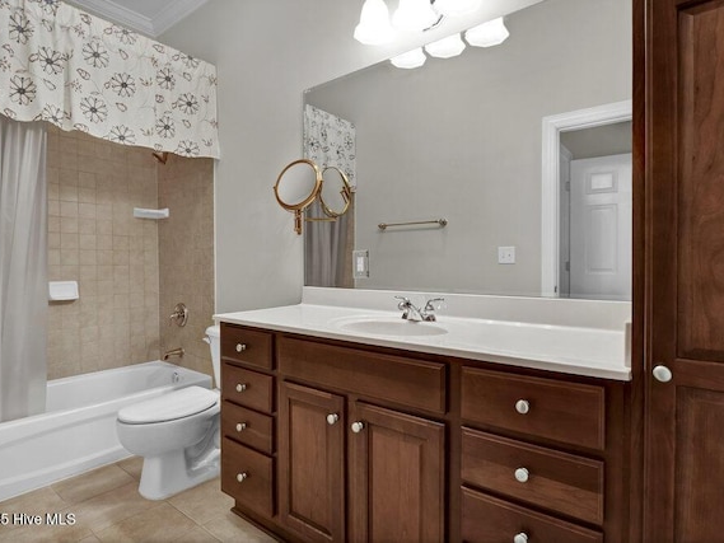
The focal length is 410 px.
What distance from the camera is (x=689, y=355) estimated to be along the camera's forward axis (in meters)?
0.78

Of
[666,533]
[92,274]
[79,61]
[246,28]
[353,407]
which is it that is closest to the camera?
[666,533]

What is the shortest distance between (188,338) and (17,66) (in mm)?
1755

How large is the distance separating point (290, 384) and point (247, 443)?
37 cm

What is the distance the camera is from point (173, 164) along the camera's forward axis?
2.98 metres

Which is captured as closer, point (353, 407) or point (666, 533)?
point (666, 533)

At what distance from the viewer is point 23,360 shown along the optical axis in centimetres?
209

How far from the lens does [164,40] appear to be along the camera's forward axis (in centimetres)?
296

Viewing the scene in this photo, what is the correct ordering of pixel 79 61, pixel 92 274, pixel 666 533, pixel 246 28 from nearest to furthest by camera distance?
pixel 666 533 → pixel 79 61 → pixel 246 28 → pixel 92 274

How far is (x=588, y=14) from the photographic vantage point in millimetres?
1330

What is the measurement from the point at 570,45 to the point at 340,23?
1086mm

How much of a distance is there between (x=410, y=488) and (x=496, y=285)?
2.54 feet

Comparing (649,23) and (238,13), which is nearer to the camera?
(649,23)

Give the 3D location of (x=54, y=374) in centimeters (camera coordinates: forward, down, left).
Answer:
(267, 66, 196)

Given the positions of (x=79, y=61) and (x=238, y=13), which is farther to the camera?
(x=238, y=13)

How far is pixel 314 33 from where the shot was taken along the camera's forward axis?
207 centimetres

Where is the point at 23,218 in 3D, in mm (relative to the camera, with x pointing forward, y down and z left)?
(2050, -262, 1656)

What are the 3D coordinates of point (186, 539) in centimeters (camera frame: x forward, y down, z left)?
(163, 105, 69)

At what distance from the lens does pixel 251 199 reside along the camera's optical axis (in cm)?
239

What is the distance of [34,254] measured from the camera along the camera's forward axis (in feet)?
6.89

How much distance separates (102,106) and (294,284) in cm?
129

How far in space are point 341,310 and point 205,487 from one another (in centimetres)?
111

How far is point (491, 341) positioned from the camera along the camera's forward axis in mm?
1132
